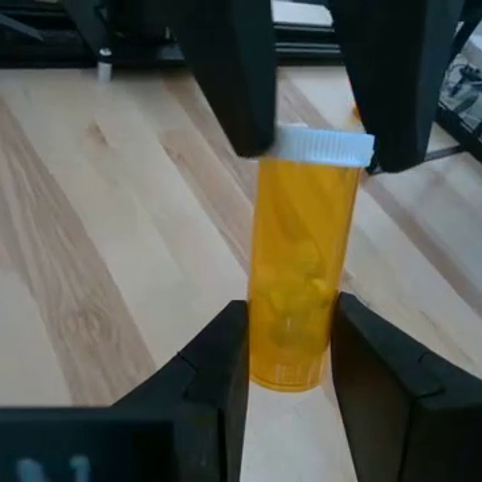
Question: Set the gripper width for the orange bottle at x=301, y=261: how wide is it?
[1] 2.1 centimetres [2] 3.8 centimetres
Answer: [1] 2.1 centimetres

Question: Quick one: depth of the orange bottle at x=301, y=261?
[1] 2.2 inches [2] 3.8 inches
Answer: [2] 3.8 inches

